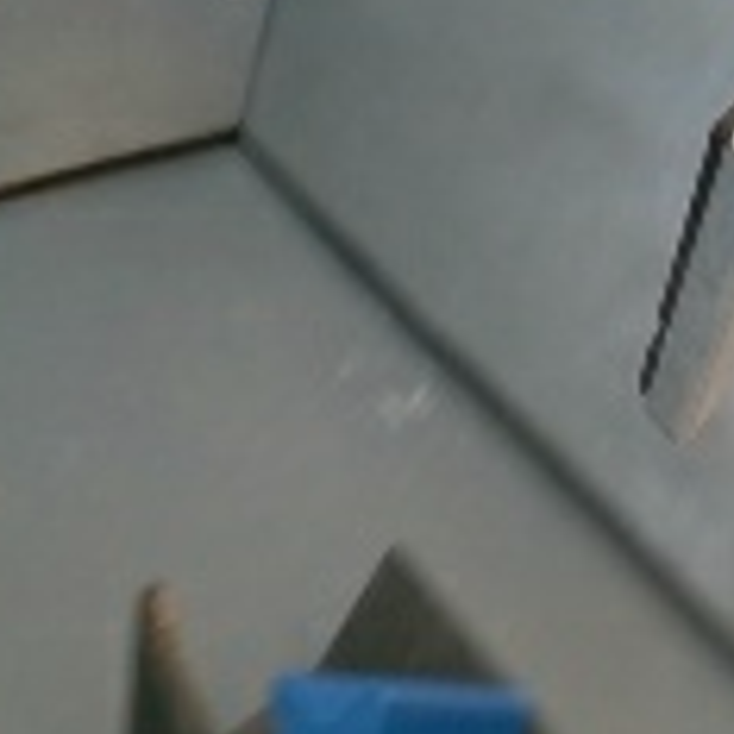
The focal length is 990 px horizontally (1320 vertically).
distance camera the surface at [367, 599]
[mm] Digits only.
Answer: 330
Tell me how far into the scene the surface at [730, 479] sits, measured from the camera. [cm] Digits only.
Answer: 40.1
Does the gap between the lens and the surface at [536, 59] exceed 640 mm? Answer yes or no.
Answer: No
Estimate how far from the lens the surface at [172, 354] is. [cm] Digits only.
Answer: 43.0
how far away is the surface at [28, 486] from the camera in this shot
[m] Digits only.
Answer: 0.362
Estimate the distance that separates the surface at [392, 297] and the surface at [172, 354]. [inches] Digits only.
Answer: 4.5
